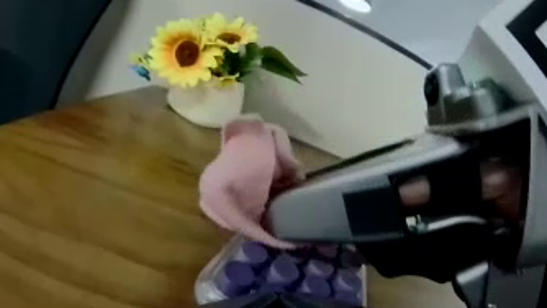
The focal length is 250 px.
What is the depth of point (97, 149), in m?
0.204
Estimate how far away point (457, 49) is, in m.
2.711
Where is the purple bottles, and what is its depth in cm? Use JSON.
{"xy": [293, 277], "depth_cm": 13.5}
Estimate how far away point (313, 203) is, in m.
0.109
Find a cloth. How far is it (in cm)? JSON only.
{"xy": [246, 176], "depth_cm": 11.5}
